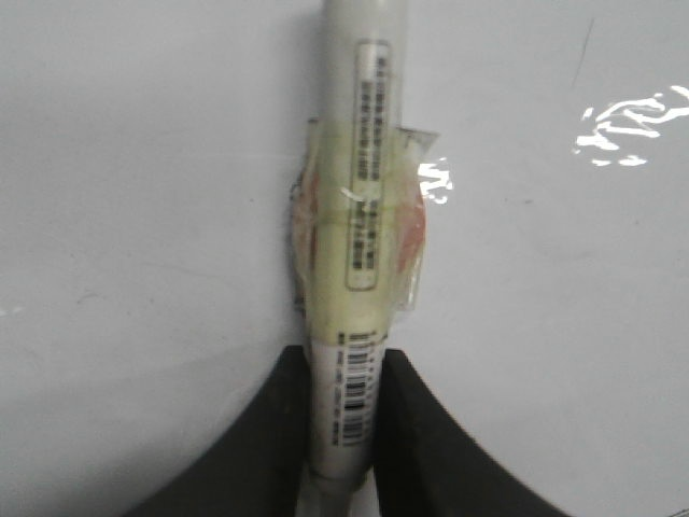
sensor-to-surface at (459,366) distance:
13.1 centimetres
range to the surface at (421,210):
11.7 centimetres
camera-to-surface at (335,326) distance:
9.4 centimetres
